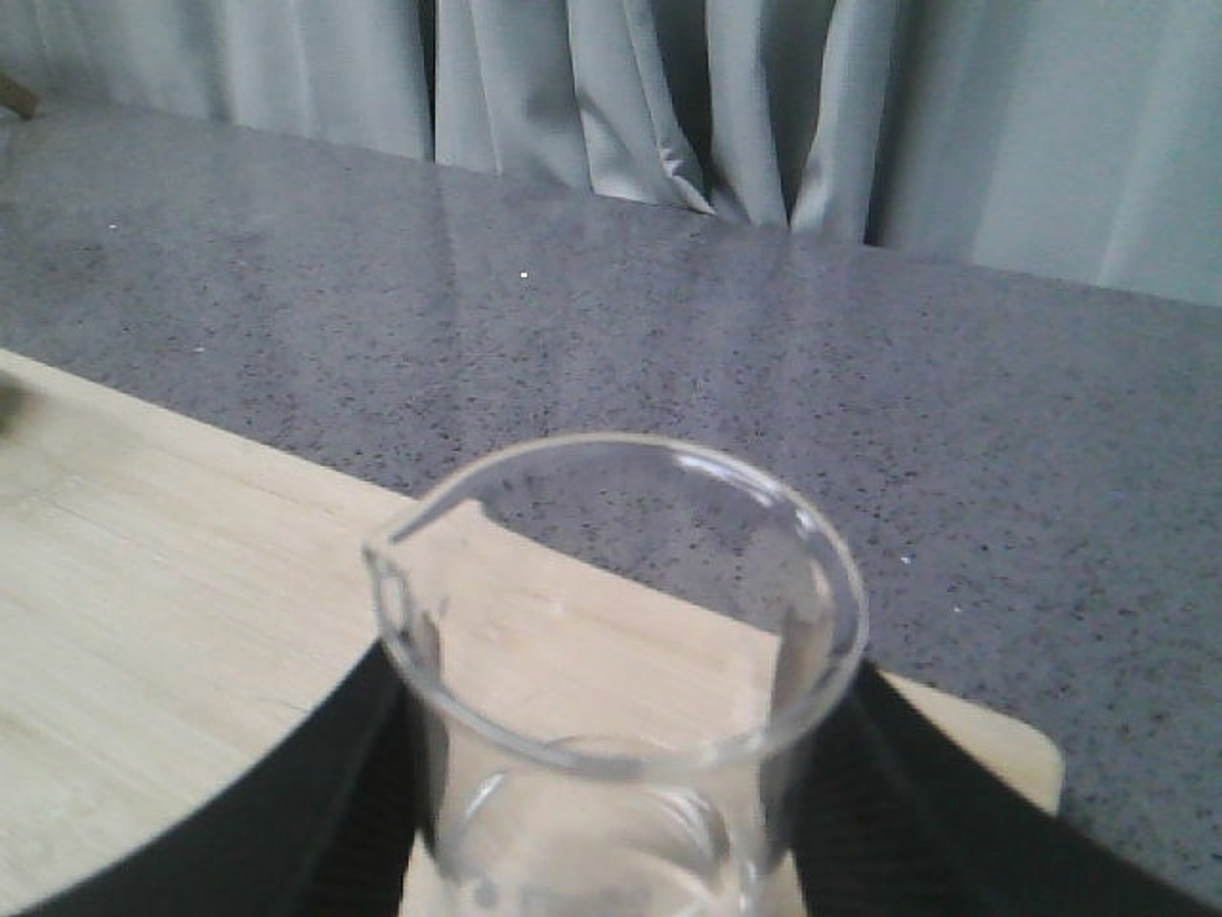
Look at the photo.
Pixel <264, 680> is 0.7 inches above the table.
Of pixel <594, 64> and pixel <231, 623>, pixel <594, 64> is higher.
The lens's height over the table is 6.2 inches.
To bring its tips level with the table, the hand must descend 2.8 inches.
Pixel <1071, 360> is 0.0 inches above the table.
